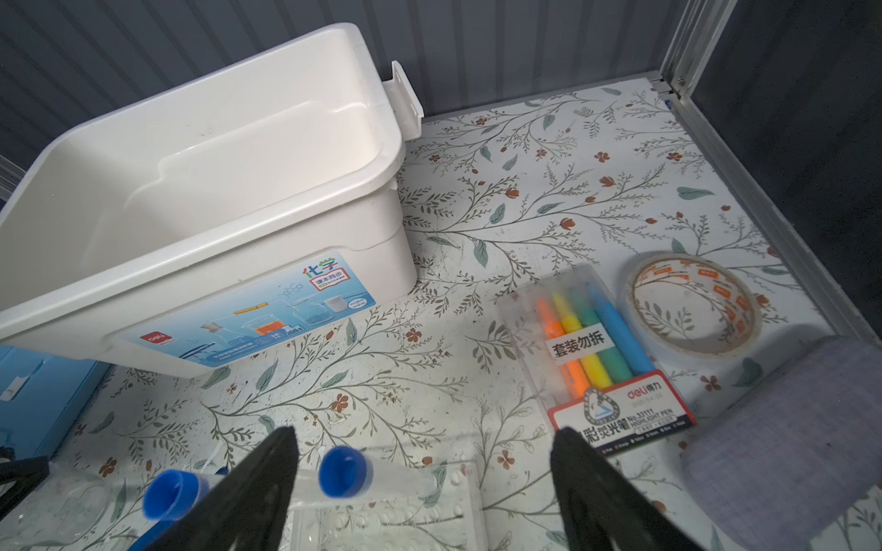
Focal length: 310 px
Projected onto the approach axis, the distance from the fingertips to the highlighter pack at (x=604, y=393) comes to 10.6 centimeters.
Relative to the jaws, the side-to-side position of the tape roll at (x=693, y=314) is 23.5 centimeters right.
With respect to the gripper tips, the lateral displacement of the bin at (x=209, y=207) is 26.2 centimeters left.
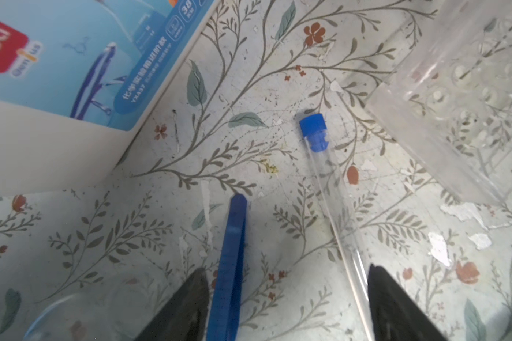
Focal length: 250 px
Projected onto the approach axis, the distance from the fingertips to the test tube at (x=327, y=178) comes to 6.6 centimeters.
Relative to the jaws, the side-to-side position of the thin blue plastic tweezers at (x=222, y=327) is 3.4 centimeters left.
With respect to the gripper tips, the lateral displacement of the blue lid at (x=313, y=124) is 1.7 centimeters right.
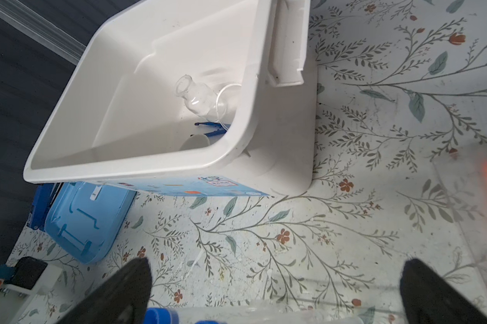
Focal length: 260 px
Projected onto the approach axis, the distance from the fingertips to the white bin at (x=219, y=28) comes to 32.2 centimeters.
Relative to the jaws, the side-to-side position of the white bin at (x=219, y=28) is 7.6 centimeters left.
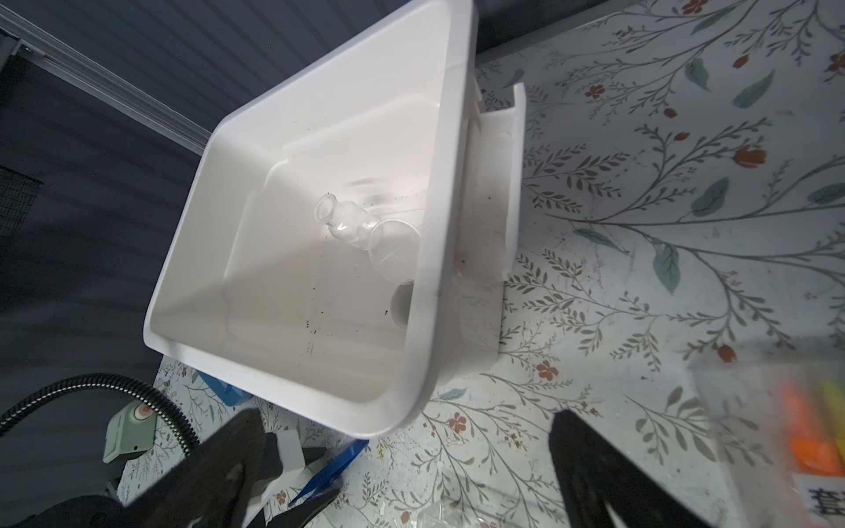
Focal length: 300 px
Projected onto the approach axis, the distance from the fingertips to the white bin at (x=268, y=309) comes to 25.0 centimeters.
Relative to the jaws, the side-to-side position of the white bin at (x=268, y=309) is 17.3 centimeters left.
